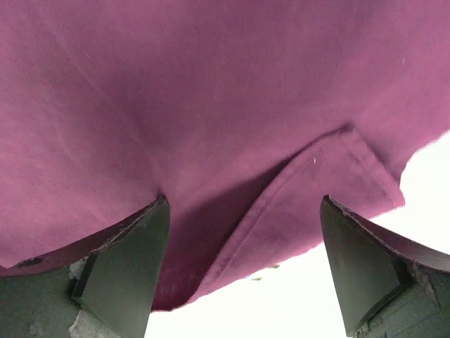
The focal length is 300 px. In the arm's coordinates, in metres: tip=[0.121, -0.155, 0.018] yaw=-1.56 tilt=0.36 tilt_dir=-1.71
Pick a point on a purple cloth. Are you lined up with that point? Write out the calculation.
Purple cloth: at (241, 105)
Where the gripper would land: (235, 182)
Gap right in the picture: about 0.005 m
Gap up in the picture: about 0.050 m
Picture right, in the arm's axes = (cos(yaw), sin(yaw)) = (cos(-1.56), sin(-1.56)) = (0.011, -1.000)
Picture up, in the arm's axes = (-sin(yaw), cos(yaw)) = (1.000, 0.011)
Move = gap right * picture right + gap up * picture up = 0.005 * (0.011, -1.000) + 0.050 * (1.000, 0.011) = (0.050, -0.004) m
New position = tip + move = (0.121, -0.155) + (0.050, -0.004) = (0.171, -0.159) m
Length of the move = sqrt(0.050^2 + (-0.004)^2) = 0.050 m
Lined up (within 0.02 m)? 0.050 >= 0.02, so no
